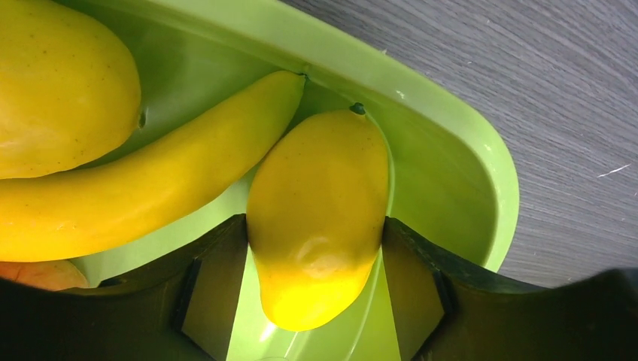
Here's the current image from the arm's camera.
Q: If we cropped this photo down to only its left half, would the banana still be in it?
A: yes
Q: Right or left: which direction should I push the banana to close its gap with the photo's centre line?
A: right
